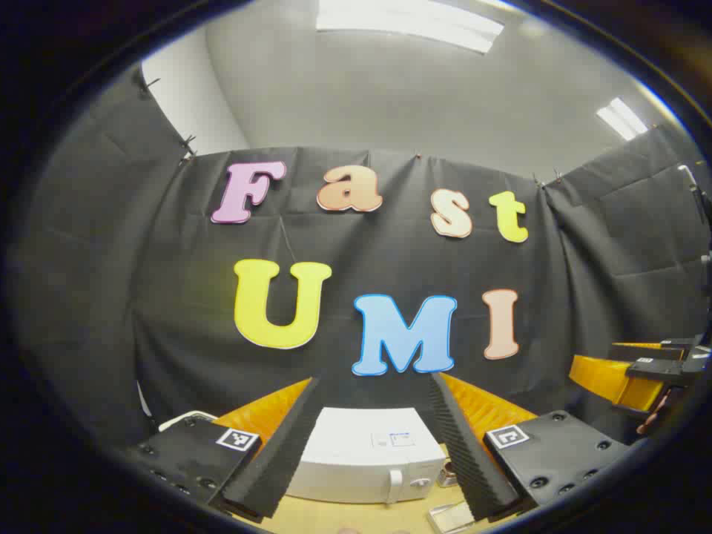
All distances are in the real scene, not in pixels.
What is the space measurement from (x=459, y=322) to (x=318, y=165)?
959 millimetres

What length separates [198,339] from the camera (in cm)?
66.6

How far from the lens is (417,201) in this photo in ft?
3.06

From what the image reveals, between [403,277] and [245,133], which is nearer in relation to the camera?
[403,277]

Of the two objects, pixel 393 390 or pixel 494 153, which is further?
pixel 494 153

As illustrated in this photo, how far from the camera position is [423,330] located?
0.77 m

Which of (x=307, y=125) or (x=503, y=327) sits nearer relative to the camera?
(x=503, y=327)

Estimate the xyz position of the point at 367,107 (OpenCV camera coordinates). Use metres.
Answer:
(0.073, -1.755, 1.812)

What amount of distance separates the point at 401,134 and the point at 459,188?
157.8 centimetres

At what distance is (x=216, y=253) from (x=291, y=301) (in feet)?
1.20

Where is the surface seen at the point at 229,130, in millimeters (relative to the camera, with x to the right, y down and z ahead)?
(-1375, -1640, 1843)

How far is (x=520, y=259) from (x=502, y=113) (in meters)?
1.78

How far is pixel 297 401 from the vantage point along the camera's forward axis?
0.11 meters

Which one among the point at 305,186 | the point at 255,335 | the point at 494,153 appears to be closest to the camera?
the point at 255,335

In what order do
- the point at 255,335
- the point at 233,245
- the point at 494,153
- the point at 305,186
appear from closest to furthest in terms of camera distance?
the point at 255,335 → the point at 233,245 → the point at 305,186 → the point at 494,153

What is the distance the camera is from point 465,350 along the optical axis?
2.464 ft

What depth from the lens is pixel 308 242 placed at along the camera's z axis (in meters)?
0.84

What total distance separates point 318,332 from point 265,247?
0.40 metres

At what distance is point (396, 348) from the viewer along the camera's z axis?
2.452 ft

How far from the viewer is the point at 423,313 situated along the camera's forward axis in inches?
30.84

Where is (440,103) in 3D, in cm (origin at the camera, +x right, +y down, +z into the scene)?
(73.0, -172.4, 158.0)

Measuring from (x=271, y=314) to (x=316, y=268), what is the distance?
23.6cm

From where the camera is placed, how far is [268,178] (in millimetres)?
932
